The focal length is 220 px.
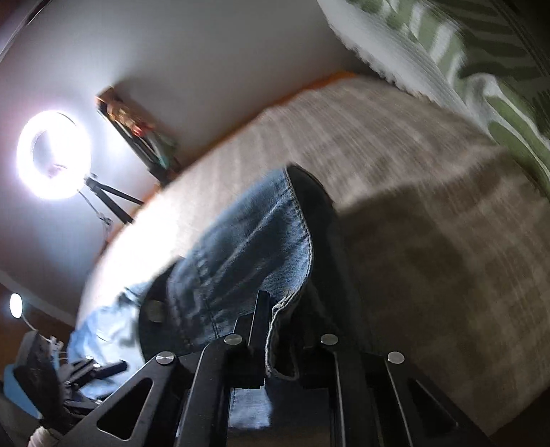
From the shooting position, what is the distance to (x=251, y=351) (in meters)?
0.07

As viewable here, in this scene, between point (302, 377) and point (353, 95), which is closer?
point (302, 377)

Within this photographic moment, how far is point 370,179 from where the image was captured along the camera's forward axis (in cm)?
20.8

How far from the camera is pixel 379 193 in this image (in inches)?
7.57

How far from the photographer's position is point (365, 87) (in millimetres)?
330

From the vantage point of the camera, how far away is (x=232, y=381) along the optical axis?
0.06 m

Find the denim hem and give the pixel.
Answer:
(284, 306)

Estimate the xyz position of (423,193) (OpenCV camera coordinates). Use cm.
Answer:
(13.4, -2.9, 16.7)

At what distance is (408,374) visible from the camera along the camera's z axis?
51 mm

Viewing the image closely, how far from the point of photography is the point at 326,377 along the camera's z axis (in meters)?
0.06

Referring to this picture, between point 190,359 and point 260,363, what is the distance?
0.03 meters

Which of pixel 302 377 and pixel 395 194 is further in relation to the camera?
pixel 395 194

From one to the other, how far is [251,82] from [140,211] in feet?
1.51

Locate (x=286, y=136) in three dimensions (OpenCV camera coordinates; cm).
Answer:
(1.8, -14.0, 33.8)

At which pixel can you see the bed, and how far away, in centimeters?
(417, 206), 16.3 centimeters

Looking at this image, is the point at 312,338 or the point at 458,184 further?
the point at 458,184

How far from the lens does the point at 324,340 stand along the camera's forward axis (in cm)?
7.4

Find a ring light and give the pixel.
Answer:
[53, 154]

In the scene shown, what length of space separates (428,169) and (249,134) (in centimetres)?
33.6

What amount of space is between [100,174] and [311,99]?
626 millimetres
